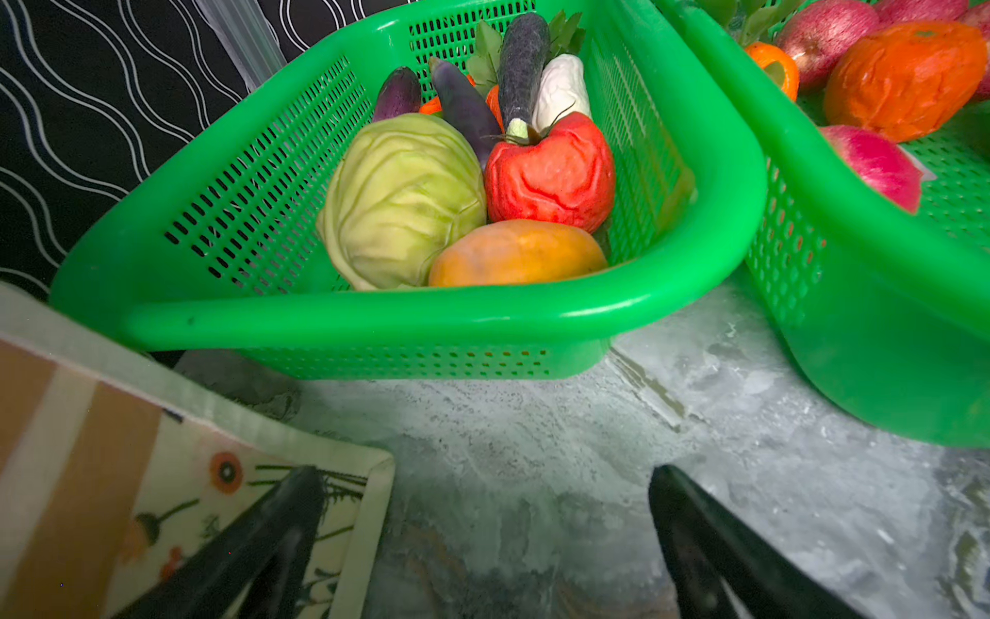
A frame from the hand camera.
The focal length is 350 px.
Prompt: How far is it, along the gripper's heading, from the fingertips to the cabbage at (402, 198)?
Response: Roughly 9.4 cm.

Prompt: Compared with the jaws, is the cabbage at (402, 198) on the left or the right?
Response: Left, I think.

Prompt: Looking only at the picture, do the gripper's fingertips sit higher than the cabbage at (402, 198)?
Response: No.

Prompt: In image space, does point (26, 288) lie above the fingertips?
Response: Yes.

